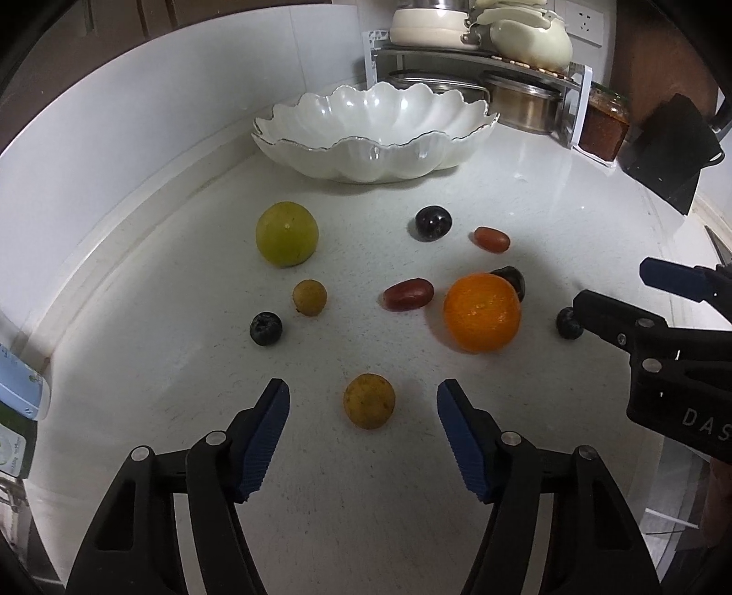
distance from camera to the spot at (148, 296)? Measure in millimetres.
I'd estimate 213 millimetres.
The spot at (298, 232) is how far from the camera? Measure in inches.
Its depth is about 7.4 inches.
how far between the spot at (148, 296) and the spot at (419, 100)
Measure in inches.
Close to 17.1 inches.
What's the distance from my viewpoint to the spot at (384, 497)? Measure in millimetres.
117 millimetres, roughly.
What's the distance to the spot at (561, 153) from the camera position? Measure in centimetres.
31.6 centimetres.
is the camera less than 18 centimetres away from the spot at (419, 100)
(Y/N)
N
